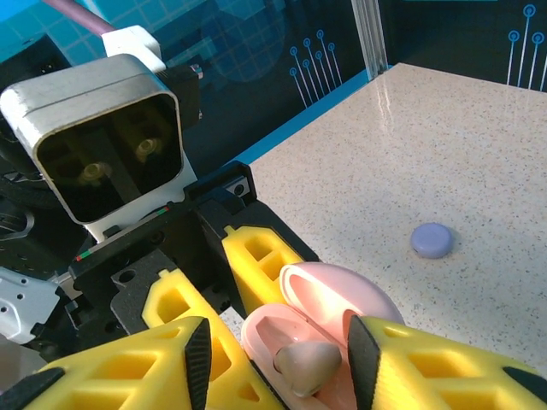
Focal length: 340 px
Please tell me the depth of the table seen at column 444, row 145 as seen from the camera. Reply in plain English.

The camera is 54.7cm from the table seen at column 444, row 145.

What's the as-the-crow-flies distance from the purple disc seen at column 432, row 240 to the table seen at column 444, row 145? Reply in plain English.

My estimate is 21.1cm.

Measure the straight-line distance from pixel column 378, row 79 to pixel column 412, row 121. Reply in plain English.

About 20.3cm apart.

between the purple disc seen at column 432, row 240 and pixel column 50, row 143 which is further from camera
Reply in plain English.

The purple disc seen at column 432, row 240 is the more distant one.

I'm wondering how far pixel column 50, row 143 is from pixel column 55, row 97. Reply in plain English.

Around 1.2cm, point to point.

